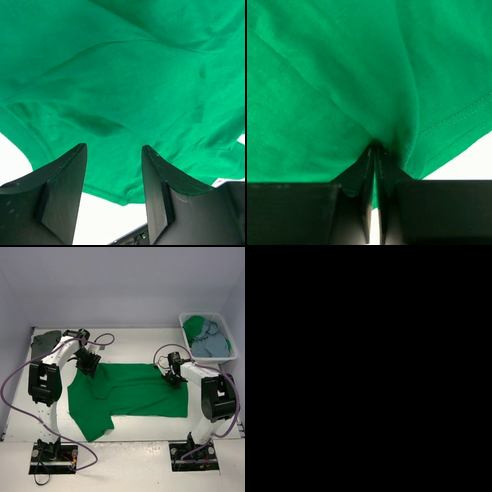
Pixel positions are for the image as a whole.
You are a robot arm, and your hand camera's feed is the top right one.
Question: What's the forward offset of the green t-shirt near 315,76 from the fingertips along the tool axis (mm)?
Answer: 5

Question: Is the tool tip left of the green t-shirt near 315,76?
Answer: no

